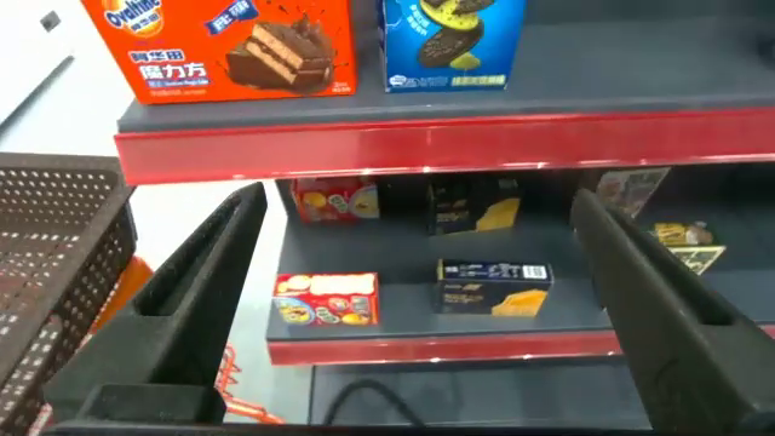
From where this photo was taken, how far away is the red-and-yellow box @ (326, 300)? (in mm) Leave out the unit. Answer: 578
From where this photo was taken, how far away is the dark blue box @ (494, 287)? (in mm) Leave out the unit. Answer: 581
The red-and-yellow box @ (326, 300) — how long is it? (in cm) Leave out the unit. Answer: 14.9
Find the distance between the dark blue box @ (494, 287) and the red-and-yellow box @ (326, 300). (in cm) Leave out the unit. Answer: 24.5
